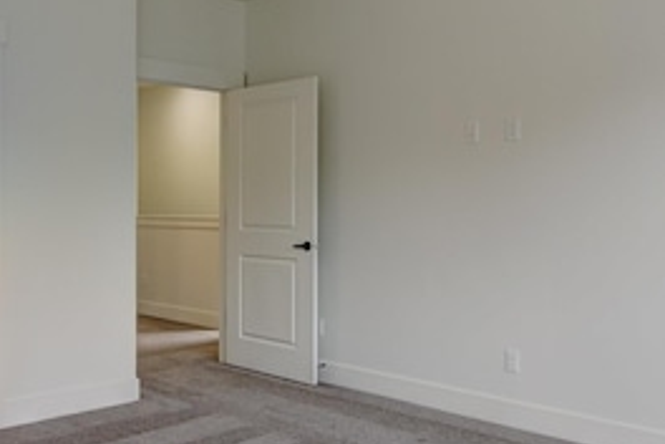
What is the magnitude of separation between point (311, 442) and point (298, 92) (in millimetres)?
2320

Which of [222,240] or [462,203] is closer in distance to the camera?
[462,203]

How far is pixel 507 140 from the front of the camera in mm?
4112

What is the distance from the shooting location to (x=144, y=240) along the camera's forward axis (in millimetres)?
7930

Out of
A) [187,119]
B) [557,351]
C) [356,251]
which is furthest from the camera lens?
[187,119]

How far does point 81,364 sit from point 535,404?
2.53 m

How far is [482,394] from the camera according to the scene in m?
4.24

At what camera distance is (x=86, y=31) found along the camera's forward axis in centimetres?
424

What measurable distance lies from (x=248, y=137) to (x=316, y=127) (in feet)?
2.19

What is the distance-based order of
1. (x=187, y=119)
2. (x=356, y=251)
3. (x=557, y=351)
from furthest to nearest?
(x=187, y=119)
(x=356, y=251)
(x=557, y=351)

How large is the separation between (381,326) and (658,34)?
2.26 m

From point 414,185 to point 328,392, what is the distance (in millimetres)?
1413

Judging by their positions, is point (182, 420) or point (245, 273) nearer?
point (182, 420)

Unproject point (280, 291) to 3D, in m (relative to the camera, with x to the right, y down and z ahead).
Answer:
(-0.37, 0.47, 5.13)

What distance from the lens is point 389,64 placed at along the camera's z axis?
15.3ft

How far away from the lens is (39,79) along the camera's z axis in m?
4.04

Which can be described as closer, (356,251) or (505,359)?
(505,359)

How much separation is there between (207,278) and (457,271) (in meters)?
3.48

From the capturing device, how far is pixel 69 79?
4173mm

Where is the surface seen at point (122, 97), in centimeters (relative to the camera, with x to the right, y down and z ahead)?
(-128, -75, 443)

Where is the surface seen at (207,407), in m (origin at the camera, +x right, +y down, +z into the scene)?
(-0.74, 1.08, 4.37)

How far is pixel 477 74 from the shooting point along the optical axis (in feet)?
13.9

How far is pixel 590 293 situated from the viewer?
3824mm
